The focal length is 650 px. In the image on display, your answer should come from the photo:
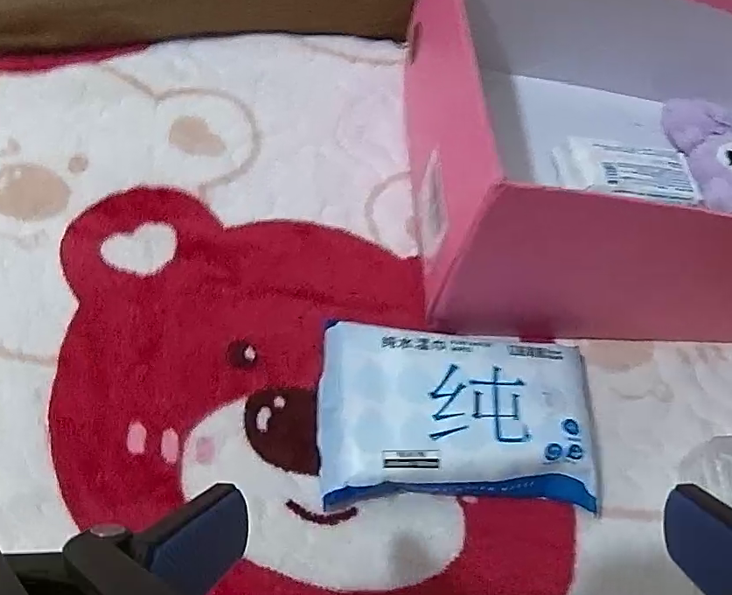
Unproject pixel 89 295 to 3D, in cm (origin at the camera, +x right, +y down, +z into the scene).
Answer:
(-12.8, -0.2, 28.2)

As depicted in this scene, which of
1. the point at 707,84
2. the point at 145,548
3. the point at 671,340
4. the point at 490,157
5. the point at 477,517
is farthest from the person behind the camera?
the point at 707,84

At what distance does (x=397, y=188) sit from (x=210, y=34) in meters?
0.165

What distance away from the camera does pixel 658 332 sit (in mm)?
314

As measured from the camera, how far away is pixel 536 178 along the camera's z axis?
14.47 inches

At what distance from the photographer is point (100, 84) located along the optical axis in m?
0.350

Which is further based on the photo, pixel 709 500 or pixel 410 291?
pixel 410 291

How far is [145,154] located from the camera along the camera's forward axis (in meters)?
0.331

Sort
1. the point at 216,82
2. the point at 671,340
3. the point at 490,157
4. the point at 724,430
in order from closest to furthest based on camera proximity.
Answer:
1. the point at 490,157
2. the point at 724,430
3. the point at 671,340
4. the point at 216,82

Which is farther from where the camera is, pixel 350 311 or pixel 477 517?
pixel 350 311

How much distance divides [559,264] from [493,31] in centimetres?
20.2

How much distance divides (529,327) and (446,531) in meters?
0.107

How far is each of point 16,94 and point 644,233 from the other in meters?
0.350

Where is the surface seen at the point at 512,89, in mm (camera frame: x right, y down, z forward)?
(93, -138, 408)

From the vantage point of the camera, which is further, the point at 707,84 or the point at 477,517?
the point at 707,84

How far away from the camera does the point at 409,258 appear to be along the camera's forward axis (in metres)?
0.326

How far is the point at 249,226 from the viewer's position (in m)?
0.316

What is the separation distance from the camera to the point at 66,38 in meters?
0.356

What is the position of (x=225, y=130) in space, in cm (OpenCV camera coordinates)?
(-7.9, -9.1, 34.7)

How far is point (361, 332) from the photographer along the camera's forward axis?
278 mm

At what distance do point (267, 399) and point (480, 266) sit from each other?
103mm

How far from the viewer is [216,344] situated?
0.278 meters

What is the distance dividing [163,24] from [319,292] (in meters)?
0.208
